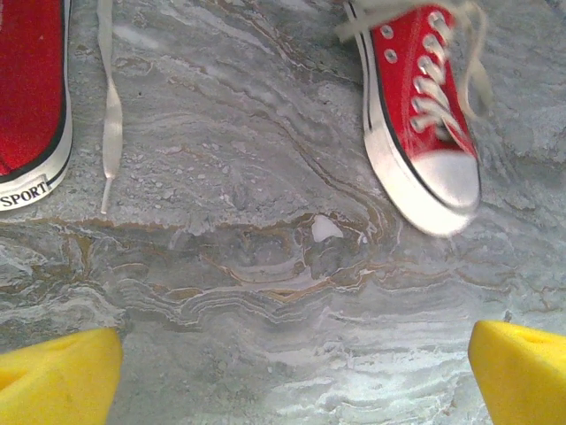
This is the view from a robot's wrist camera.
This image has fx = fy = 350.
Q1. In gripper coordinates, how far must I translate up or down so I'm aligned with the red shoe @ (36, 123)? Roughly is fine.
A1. The gripper should go 4 cm up.

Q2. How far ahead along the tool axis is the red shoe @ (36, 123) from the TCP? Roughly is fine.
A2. 8 cm in the pointing direction.

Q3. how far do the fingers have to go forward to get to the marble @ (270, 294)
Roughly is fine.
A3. The marble @ (270, 294): 8 cm.

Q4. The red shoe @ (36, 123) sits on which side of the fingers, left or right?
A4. Left, judging by the image.

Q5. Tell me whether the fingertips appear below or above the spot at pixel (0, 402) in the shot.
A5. In the shot, the fingertips are above the spot at pixel (0, 402).

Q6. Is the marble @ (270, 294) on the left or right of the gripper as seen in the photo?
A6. Left, as far as I can tell.

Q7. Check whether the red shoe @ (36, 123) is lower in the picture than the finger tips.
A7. No.

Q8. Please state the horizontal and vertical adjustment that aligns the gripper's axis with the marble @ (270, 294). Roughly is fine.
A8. Shift 1 cm left and 5 cm down.

